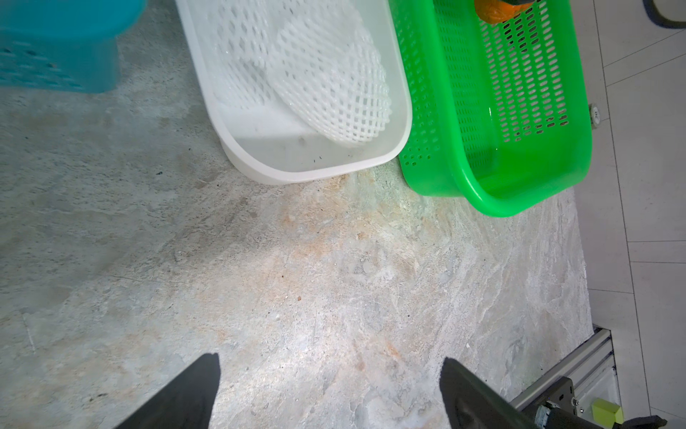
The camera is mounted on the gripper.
Question: Along the gripper frame's vertical axis, how far is the green basket located at (498, 145) from where the gripper points? Use centimetres.
Answer: 2.6 centimeters up

Question: distance left right from fingers to the green basket located at (498, 145)? Use centimetres.
Answer: 25.1 centimeters to the right

Question: Lateral offset, tool tip to the blue basket located at (58, 42)? Use centimetres.
Answer: 9.5 centimeters to the left

Question: What vertical offset, in the gripper frame, lies between the blue basket located at (58, 42) and the gripper's approach axis? Use centimetres.
Answer: 10.4 centimeters up

Question: How far does the arm still need to advance before the fingertips are even with the green basket located at (498, 145)? Use centimetres.
Answer: roughly 31.1 centimeters

Question: I need the approach-axis distance from the fingertips to the blue basket located at (58, 42). Use centimetres.
Answer: roughly 3.8 centimeters

